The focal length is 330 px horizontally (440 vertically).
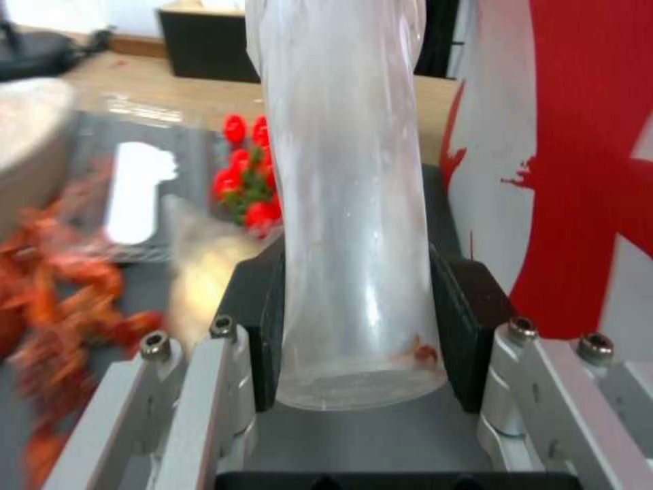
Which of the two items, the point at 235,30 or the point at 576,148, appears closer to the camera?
the point at 576,148

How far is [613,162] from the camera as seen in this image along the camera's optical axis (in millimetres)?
117

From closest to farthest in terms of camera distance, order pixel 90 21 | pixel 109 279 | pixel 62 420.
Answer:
pixel 62 420
pixel 109 279
pixel 90 21

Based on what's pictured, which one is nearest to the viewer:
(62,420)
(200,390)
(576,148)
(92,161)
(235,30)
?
(200,390)

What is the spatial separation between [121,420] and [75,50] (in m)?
0.738

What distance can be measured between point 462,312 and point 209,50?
55.0 centimetres

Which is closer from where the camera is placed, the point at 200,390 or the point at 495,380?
the point at 200,390

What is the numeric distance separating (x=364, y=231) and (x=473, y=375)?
0.045 metres

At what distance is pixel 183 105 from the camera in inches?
19.47

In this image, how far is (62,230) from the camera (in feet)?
0.905

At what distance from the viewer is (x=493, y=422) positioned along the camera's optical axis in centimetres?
9.4

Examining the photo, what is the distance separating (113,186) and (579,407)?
355mm

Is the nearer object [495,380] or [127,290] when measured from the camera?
[495,380]

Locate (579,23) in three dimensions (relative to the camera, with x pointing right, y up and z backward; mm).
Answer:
(98, 66, -128)

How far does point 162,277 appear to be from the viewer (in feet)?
0.909

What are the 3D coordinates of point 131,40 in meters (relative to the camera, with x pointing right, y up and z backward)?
(-0.369, 0.292, -0.615)

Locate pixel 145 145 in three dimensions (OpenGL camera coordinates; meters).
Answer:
(-0.198, 0.082, -0.355)

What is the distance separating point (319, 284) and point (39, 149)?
30.8 centimetres

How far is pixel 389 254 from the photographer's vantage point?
106mm

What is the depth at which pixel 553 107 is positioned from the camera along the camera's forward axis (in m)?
0.145

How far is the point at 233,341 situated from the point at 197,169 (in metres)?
0.289

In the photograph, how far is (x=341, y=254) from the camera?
0.347 ft

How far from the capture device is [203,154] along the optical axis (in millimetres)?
361
